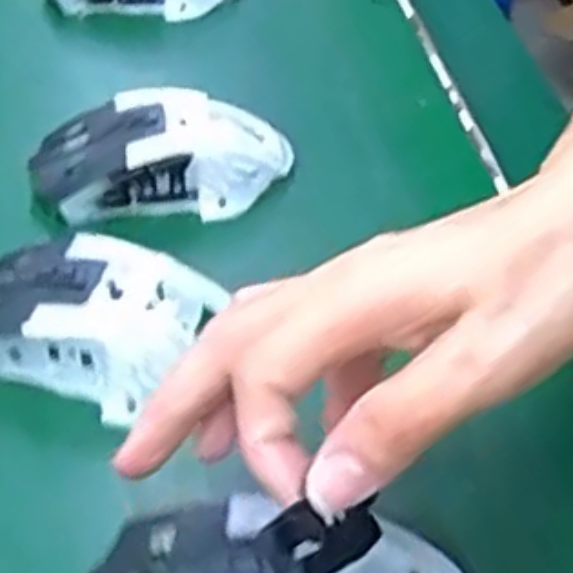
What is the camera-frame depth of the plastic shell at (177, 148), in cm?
47.7
